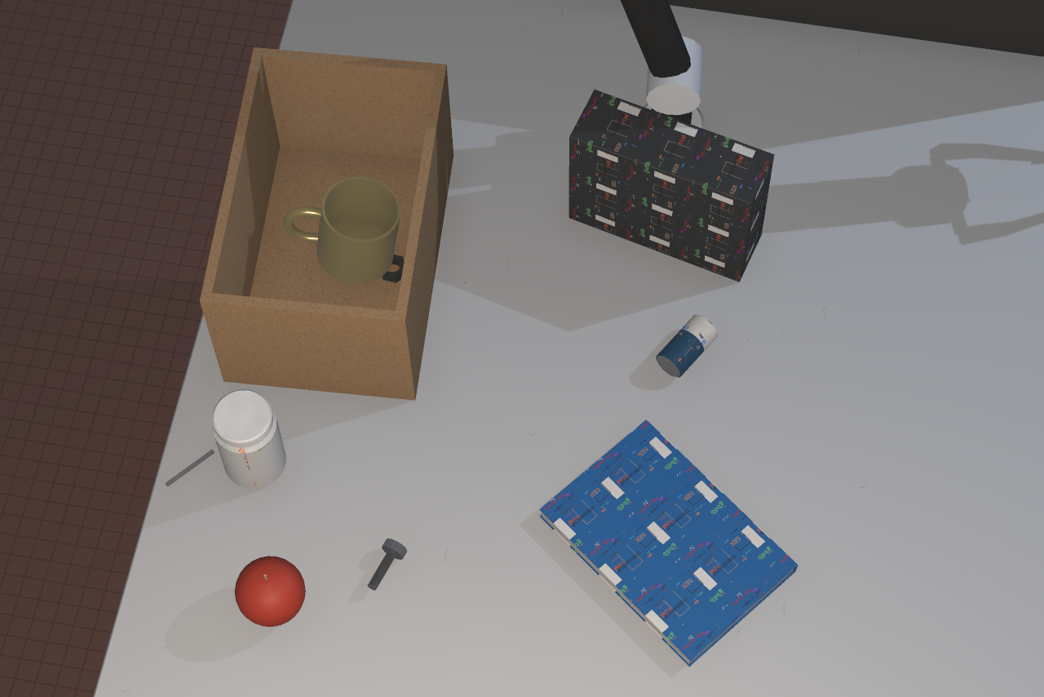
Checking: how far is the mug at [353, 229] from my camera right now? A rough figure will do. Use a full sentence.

The camera sees the mug at [353, 229] at a depth of 2.3 m.

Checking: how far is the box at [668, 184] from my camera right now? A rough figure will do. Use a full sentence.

The camera sees the box at [668, 184] at a depth of 2.2 m.

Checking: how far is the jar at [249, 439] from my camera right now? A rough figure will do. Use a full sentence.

The camera sees the jar at [249, 439] at a depth of 2.1 m.

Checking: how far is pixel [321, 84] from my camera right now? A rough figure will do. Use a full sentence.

The camera sees pixel [321, 84] at a depth of 2.3 m.

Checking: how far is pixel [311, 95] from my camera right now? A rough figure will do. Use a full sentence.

The camera sees pixel [311, 95] at a depth of 2.3 m.

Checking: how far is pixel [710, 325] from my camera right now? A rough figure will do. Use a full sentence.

The camera sees pixel [710, 325] at a depth of 2.2 m.

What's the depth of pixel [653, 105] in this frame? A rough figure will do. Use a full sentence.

The range from the camera to pixel [653, 105] is 2.3 m.

